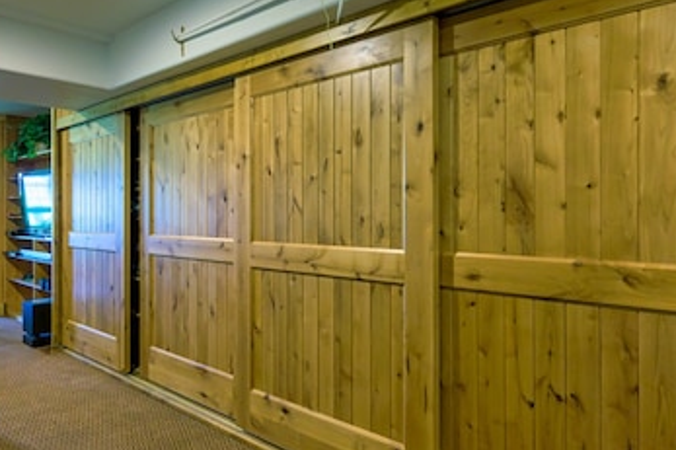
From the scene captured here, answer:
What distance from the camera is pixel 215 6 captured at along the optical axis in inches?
109

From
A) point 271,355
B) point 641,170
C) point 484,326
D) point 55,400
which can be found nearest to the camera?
point 641,170

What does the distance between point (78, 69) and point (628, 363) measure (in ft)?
12.2

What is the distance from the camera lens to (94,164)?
4.30 m

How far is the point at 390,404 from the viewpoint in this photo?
223 centimetres

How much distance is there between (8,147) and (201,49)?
476cm

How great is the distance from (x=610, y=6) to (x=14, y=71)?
3.44 m

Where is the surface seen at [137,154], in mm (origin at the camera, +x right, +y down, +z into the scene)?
(-1533, -542, 3912)

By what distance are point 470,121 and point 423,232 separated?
468mm

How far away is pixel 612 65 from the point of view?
5.24 feet

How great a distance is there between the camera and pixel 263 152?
276cm

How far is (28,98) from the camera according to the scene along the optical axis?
3.99m

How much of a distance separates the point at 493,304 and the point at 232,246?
5.41 ft

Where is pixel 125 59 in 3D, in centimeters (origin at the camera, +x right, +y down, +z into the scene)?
(-147, -116, 354)

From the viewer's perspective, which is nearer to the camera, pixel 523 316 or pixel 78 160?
pixel 523 316

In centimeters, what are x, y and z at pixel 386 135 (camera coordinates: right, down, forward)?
(21, -39, 218)

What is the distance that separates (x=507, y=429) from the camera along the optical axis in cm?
188

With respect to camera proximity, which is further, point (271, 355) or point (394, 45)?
point (271, 355)

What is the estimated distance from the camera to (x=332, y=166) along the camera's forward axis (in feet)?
7.93

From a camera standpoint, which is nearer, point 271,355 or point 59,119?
point 271,355

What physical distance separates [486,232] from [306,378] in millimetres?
1244

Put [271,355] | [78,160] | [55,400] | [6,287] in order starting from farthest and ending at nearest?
[6,287]
[78,160]
[55,400]
[271,355]

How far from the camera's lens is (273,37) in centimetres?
258
